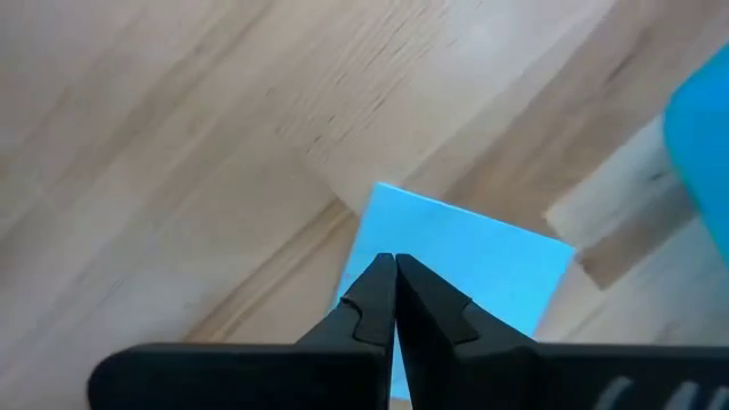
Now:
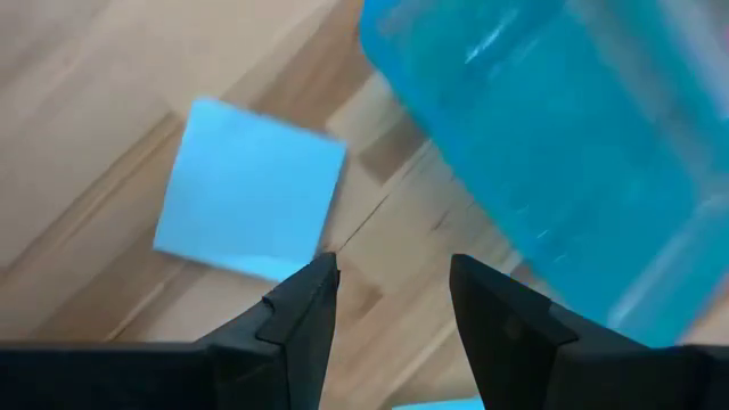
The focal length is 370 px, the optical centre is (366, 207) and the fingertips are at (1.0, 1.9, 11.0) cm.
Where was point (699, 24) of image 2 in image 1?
out of view
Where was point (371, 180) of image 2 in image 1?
[592, 281]
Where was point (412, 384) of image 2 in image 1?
out of view
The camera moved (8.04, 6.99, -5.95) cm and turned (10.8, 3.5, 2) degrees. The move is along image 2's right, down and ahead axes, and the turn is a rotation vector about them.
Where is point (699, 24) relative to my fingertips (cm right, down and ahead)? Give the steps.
In image 1: out of view, so can't triangulate
Estimated depth ~ 23.1 cm
Right of the camera ~ 21.0 cm
Down from the camera ~ -11.6 cm
Offset = (right, down, depth) - fingertips = (21.0, -11.6, 23.1) - (1.0, 1.9, 11.0) = (20.0, -13.5, 12.1) cm
Between the fingers? no
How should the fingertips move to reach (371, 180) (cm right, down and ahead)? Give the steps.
In image 1: (592, 281)
Lens distortion: small
Corrected for the turn = (592, 281) rotated by (-10.8, -3.5, -2) degrees = (577, 345)
Shift in x = 577 - 371 = 206 px
Pixels from centre = 577 - 366 = 211 px
Depth = (focal length * move right - pixels from centre * move ahead) / shift = (370 * 8.04 - 211 * (-5.95)) / 206 = (2974.8 - (-1255.45)) / 206 = 4230.25 / 206 = 20.5 cm
Right of the camera = (x - centre x) * depth / focal length = (371 - 366) * 20.5 / 370 = 0.3 cm
Down from the camera = (y - centre y) * depth / focal length = (180 - 207) * 20.5 / 370 = -1.5 cm
Offset = (right, down, depth) - fingertips = (0.3, -1.5, 20.5) - (1.0, 1.9, 11.0) = (-0.7, -3.4, 9.5) cm
Between the fingers? no
